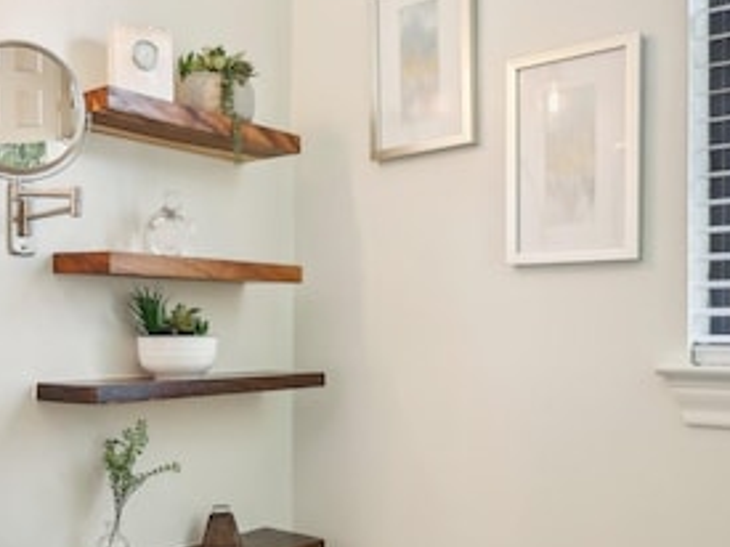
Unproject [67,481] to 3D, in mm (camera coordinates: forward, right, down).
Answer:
(1384, -524, 367)

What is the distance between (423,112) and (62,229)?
0.75m

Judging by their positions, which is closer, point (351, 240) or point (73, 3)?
point (73, 3)

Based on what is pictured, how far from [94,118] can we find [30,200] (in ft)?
0.62

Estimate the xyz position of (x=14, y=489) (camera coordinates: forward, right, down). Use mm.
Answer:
(1297, -585, 361)

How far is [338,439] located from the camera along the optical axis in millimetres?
1818

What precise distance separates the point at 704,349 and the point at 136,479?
0.99m

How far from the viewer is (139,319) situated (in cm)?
153

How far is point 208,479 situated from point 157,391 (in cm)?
37

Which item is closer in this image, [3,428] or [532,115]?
[3,428]

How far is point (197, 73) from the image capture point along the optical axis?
5.28ft

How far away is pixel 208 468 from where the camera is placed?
1.67 m

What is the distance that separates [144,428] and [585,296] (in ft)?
2.72

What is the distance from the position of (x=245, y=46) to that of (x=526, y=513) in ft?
3.67

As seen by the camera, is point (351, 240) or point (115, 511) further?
point (351, 240)

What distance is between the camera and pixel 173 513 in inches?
62.4

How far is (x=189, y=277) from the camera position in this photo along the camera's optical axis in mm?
1498

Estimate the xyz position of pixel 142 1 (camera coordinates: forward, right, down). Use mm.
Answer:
(1594, -433, -520)

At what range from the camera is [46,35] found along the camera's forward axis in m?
1.42

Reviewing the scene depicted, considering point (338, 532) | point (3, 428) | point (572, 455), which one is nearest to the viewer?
point (3, 428)

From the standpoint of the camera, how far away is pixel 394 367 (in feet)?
5.72

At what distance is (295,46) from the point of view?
6.40 ft

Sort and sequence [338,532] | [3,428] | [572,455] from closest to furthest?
[3,428], [572,455], [338,532]
